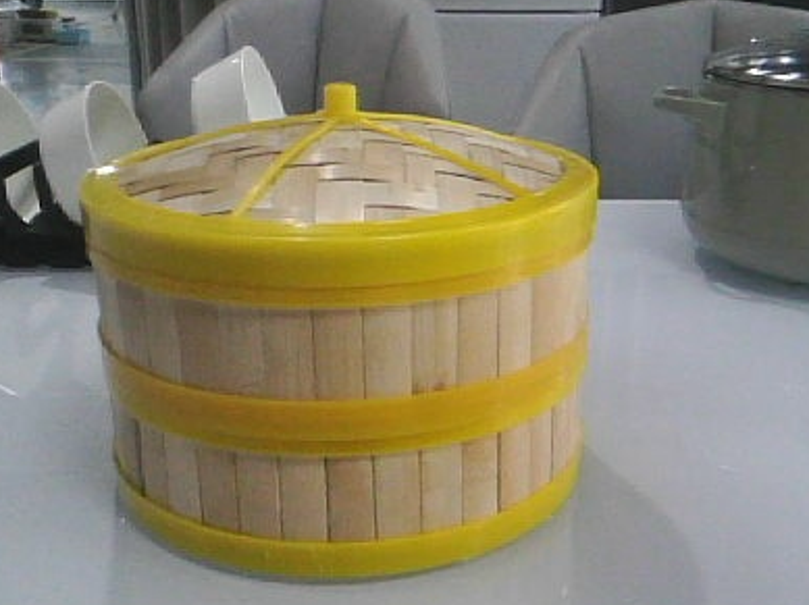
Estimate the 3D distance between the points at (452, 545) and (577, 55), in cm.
82.9
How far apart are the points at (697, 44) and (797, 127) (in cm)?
50.4
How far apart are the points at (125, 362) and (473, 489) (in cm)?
14.6
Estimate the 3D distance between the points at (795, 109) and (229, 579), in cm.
47.9
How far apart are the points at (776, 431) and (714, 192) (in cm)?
25.5
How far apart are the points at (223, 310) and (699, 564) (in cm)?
21.5
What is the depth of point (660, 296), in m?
0.712
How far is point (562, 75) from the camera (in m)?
1.080
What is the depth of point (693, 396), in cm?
56.2
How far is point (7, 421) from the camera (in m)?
0.540
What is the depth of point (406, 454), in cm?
38.6
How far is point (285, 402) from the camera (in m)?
0.372
